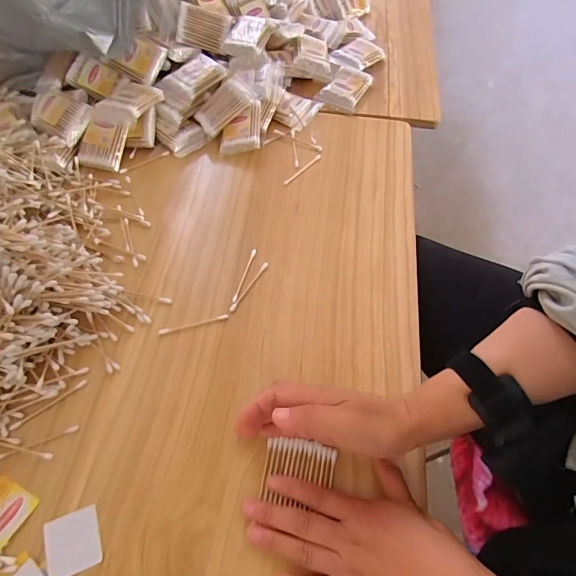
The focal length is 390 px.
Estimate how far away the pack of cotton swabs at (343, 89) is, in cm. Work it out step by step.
Opposite edges: (356, 69), (331, 108)
True size ≈ 7.2 cm
Size in the image = sqrt((356 - 331)^2 + (108 - 69)^2) = 46 px
Distance from the camera = focal length * true size / size in the image = 390 * 7.2 / 46 = 61.0 cm
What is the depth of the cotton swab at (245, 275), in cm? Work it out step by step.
Opposite edges: (255, 248), (233, 303)
True size ≈ 6.5 cm
Size in the image = sqrt((255 - 233)^2 + (303 - 248)^2) = 59 px
Distance from the camera = focal length * true size / size in the image = 390 * 6.5 / 59 = 43.0 cm
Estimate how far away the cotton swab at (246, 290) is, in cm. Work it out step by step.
Opposite edges: (267, 262), (230, 312)
True size ≈ 6.8 cm
Size in the image = sqrt((267 - 230)^2 + (312 - 262)^2) = 62 px
Distance from the camera = focal length * true size / size in the image = 390 * 6.8 / 62 = 42.8 cm
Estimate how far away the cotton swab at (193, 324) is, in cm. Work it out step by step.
Opposite edges: (157, 333), (229, 316)
True size ≈ 7.6 cm
Size in the image = sqrt((229 - 157)^2 + (333 - 316)^2) = 74 px
Distance from the camera = focal length * true size / size in the image = 390 * 7.6 / 74 = 40.1 cm
